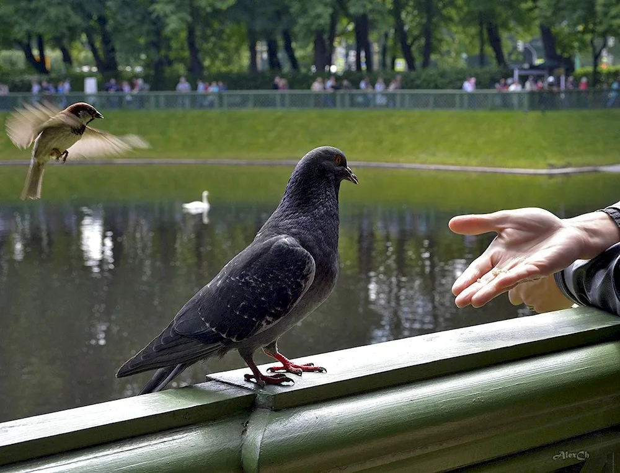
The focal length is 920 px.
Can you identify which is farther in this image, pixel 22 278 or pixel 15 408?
pixel 22 278

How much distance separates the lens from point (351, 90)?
38094 mm

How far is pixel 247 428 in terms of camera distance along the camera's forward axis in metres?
1.67

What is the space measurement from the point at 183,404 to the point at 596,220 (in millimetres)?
1277

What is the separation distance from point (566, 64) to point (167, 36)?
18.4 meters

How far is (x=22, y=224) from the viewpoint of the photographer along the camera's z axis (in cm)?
2102

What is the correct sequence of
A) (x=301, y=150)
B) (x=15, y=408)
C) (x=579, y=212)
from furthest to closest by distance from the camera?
(x=301, y=150) → (x=579, y=212) → (x=15, y=408)

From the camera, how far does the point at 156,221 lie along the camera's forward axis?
2109 cm

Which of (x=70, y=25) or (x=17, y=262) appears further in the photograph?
(x=70, y=25)

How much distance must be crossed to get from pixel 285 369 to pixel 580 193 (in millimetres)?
22660

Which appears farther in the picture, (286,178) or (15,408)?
(286,178)

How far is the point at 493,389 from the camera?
185cm

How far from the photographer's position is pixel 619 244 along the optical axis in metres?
2.33

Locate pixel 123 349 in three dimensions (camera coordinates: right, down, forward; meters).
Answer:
(-2.33, 1.41, 11.45)

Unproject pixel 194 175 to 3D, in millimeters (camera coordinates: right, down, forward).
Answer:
(-3760, -1986, 29922)

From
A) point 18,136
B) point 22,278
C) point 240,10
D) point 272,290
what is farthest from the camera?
point 240,10

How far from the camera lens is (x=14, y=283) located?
600 inches

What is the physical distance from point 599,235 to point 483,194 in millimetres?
21803

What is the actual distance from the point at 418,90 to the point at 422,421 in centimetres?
3746

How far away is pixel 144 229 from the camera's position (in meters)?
20.1

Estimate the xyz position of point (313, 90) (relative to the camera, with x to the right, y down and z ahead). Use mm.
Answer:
(143, -6104, 38344)

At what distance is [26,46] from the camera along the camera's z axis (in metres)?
41.0

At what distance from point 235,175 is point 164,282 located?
49.6ft
